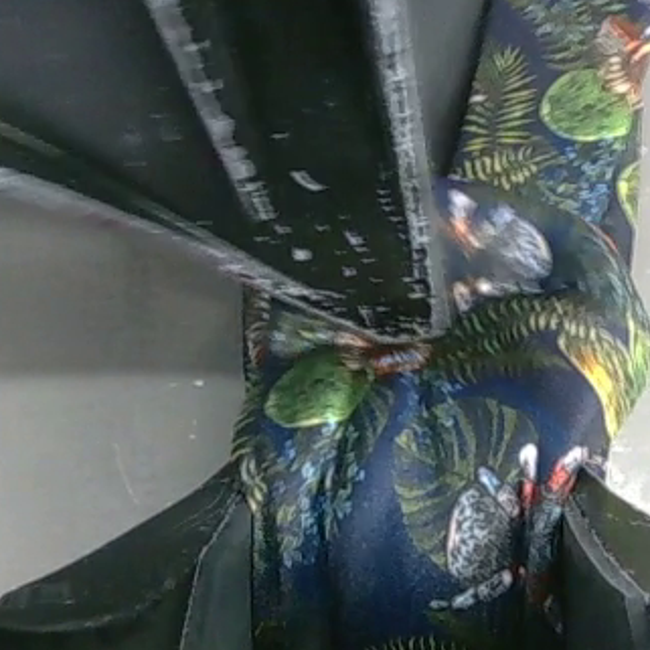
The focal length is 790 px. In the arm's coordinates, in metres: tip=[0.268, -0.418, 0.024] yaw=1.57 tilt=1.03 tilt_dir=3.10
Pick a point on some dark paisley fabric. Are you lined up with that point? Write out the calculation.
Dark paisley fabric: at (405, 472)
Where the gripper would land if lowered vertically: (406, 449)
Error right in the picture ≈ -0.002 m
Error up in the picture ≈ -0.005 m
Picture right, in the arm's axes = (cos(yaw), sin(yaw)) = (cos(1.57), sin(1.57)) = (0.001, 1.000)
Picture up, in the arm's axes = (-sin(yaw), cos(yaw)) = (-1.000, 0.001)
Move = error right × picture right + error up × picture up = -0.002 × (0.001, 1.000) + (-0.005) × (-1.000, 0.001) = (0.005, -0.002) m
New position = tip + move = (0.268, -0.418) + (0.005, -0.002) = (0.273, -0.420) m
Length of the move = √(0.005² + (-0.002)²) = 0.005 m
Lined up (within 0.02 m)? 0.005 < 0.02, so yes
